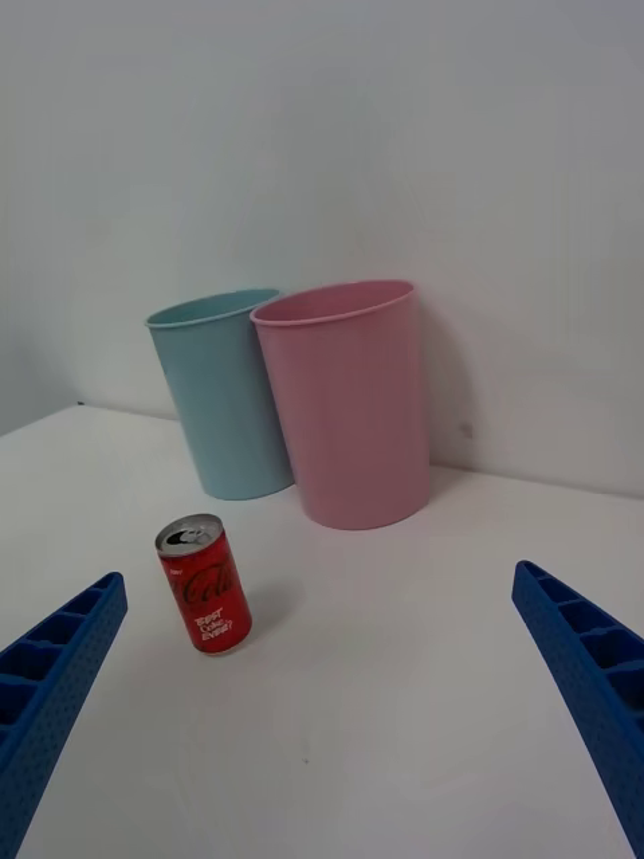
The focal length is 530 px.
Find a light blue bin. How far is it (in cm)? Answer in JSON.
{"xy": [224, 393], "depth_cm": 58.5}
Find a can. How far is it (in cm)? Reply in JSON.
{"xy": [205, 583], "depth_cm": 39.2}
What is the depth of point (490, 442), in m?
0.582
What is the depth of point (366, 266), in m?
0.576
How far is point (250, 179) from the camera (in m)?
0.615
